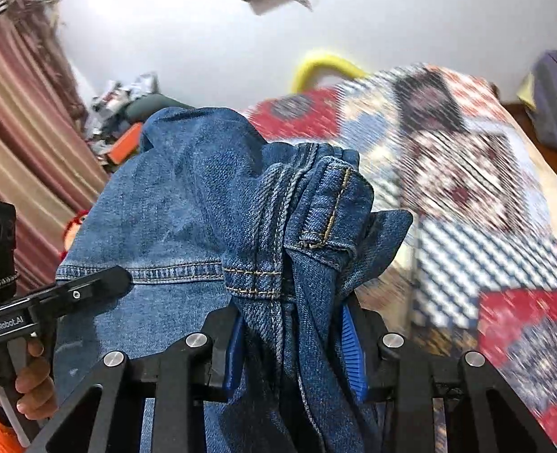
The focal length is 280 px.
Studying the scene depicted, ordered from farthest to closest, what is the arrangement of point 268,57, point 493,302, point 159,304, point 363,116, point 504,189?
point 268,57
point 363,116
point 504,189
point 493,302
point 159,304

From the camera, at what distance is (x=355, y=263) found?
0.333 feet

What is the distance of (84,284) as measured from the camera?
0.143 meters

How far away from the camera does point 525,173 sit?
341 millimetres

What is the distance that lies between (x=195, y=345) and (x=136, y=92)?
189.3 centimetres

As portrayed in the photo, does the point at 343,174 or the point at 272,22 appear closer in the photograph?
the point at 343,174

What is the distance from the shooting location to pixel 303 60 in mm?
1257

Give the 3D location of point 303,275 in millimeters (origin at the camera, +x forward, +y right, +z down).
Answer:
(95, 9, 17)

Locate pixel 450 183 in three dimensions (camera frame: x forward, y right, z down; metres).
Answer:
(0.411, 0.297, -0.074)

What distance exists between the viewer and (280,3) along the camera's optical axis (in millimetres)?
1026

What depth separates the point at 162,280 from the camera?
0.153m

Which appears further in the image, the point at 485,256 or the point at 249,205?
the point at 485,256

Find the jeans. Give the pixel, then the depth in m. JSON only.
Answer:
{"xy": [208, 209], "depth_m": 0.138}

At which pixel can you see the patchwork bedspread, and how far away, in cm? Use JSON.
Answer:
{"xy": [500, 236], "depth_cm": 30.7}

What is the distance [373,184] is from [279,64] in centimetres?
115.2

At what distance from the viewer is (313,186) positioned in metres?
0.106

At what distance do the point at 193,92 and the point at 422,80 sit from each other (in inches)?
57.77

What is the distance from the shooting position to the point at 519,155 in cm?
35.9

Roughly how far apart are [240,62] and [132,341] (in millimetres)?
1569
